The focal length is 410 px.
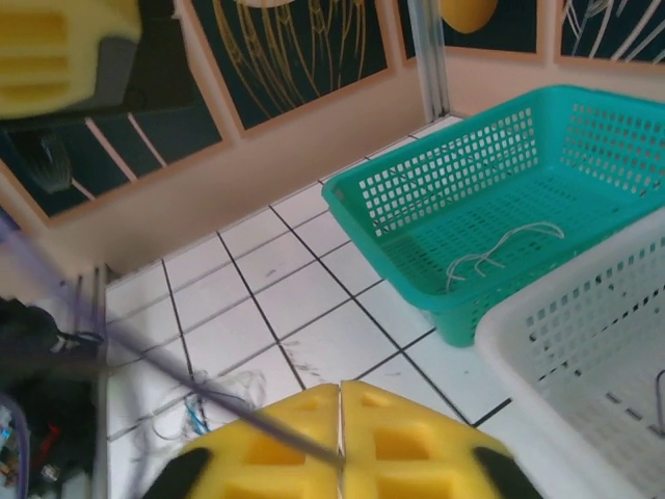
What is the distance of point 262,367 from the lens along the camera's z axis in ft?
1.443

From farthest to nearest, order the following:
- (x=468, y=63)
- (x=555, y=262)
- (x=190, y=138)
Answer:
(x=468, y=63) > (x=190, y=138) > (x=555, y=262)

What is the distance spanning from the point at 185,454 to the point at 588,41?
678 millimetres

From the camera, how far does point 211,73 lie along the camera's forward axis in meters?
0.667

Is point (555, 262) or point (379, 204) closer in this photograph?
point (555, 262)

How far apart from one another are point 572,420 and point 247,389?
292mm

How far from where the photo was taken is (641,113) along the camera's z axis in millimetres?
436

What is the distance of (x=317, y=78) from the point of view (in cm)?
74.7

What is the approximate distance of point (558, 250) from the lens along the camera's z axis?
1.010 feet

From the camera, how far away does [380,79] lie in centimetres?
80.1

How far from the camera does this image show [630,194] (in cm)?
46.7

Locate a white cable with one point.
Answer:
[495, 247]

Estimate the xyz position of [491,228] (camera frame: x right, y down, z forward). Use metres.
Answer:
(0.196, -0.032, 0.503)

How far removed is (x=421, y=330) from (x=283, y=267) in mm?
226

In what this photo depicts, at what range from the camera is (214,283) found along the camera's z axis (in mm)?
586

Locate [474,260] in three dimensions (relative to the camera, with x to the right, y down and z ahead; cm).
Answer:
(16.2, 0.7, 46.7)

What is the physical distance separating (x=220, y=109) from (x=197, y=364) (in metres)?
0.438

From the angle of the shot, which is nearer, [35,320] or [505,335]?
[505,335]
